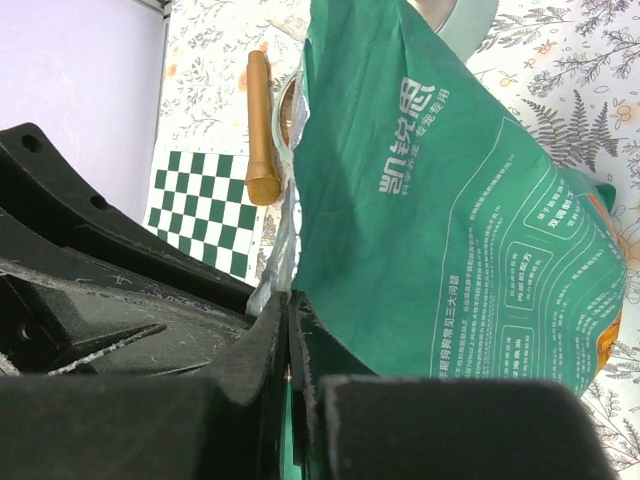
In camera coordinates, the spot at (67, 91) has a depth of 77.5 cm.
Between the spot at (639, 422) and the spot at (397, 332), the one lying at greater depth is the spot at (639, 422).
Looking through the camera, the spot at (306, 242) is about 14.5 cm away.
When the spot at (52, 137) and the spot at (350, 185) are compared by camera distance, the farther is the spot at (52, 137).
